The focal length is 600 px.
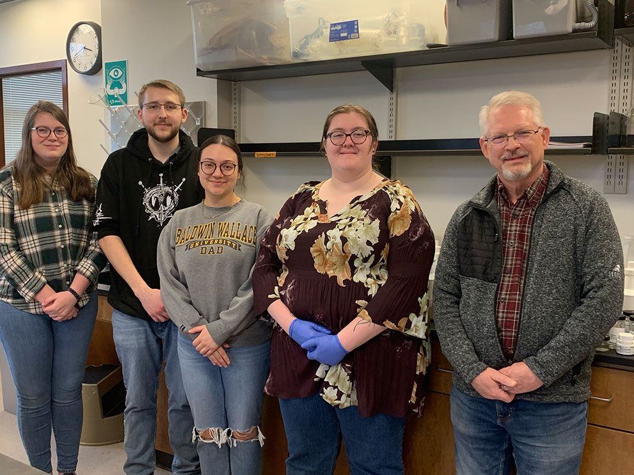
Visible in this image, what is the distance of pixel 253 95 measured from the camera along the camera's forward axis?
326cm

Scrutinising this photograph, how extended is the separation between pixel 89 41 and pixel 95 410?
2.66 metres

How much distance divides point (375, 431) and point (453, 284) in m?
0.50

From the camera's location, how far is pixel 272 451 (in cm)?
236

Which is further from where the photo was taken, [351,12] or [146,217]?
[351,12]

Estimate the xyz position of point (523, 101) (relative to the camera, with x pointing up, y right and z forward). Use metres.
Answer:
(0.36, 0.55, 1.60)

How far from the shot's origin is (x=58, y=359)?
7.46ft

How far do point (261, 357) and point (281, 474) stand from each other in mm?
618

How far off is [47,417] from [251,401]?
2.87 feet

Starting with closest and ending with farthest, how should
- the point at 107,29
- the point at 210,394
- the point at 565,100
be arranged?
the point at 210,394
the point at 565,100
the point at 107,29

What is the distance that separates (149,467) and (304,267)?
3.63 ft

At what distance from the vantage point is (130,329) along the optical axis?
2207 mm

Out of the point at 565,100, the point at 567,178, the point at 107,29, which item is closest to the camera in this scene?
the point at 567,178

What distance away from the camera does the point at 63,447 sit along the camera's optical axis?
2359 millimetres

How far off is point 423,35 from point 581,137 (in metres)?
0.76

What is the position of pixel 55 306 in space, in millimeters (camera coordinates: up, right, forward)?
(-252, -955, 2168)

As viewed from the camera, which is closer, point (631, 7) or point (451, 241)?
point (451, 241)

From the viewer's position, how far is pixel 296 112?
3136mm

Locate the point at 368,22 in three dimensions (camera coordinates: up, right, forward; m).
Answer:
(0.91, 0.22, 2.54)

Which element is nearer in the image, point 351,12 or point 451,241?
point 451,241

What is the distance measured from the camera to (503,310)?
1.59 m

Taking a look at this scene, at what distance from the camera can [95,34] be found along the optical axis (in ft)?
13.8

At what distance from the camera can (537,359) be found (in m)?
1.52
